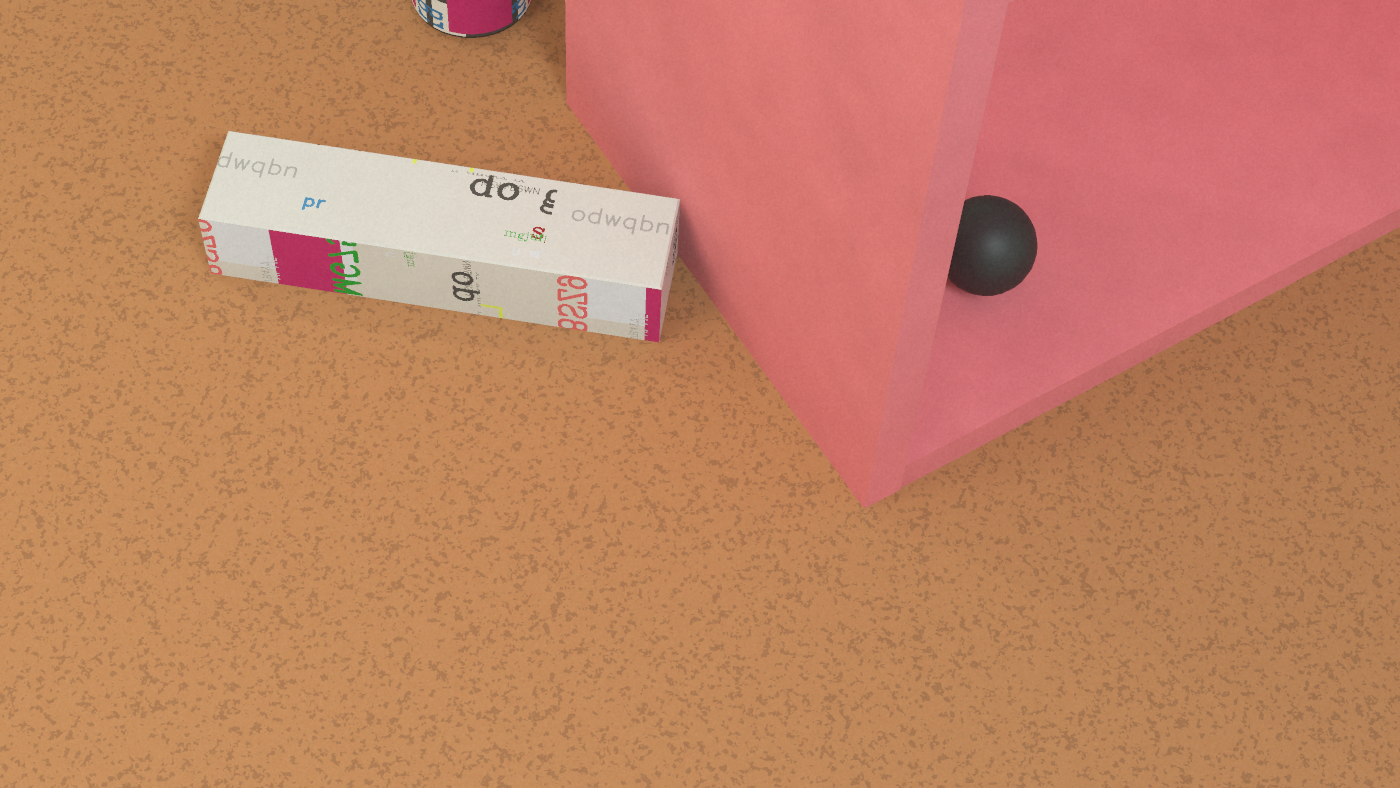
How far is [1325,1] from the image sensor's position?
103.1 cm

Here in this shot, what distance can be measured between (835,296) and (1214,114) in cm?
24.7

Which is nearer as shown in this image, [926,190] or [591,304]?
[926,190]

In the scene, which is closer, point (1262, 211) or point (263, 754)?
point (263, 754)

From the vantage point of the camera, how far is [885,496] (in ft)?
2.97

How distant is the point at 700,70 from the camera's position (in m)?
0.85

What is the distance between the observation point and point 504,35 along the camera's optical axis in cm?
102.4

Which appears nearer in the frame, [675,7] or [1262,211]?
[675,7]

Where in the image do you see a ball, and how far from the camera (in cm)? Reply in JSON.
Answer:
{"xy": [992, 246], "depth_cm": 90.7}

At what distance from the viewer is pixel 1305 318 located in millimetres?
959

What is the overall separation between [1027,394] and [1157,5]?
0.22 m

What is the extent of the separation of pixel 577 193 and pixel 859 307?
0.16 m

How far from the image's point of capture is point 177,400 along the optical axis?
3.005ft

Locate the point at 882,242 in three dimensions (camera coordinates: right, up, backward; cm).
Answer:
(6.1, 5.0, -78.0)

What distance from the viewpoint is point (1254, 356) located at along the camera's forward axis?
948mm

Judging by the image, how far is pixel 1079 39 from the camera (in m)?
1.01

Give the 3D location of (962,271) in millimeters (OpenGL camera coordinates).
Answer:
(102, 48, -914)

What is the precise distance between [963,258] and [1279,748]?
0.22m
